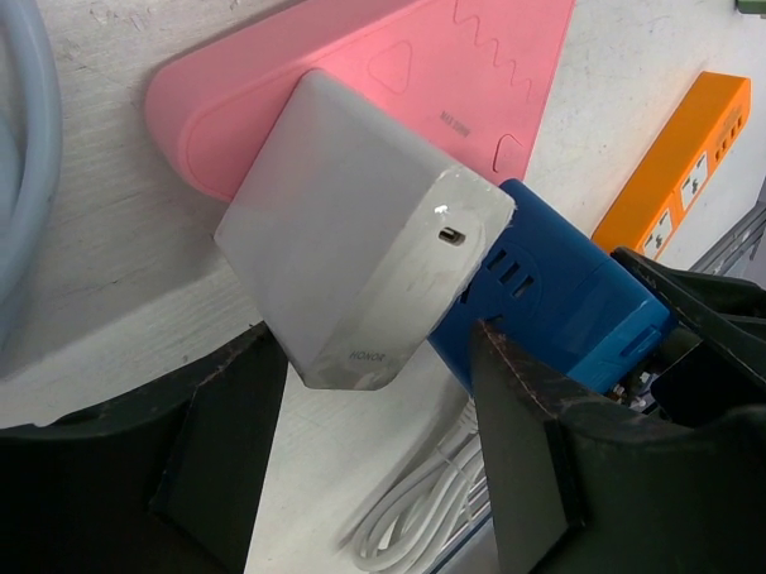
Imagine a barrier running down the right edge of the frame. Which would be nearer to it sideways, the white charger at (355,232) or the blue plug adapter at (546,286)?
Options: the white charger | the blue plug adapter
the blue plug adapter
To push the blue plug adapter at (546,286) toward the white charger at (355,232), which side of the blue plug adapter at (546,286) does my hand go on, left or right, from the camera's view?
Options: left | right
right
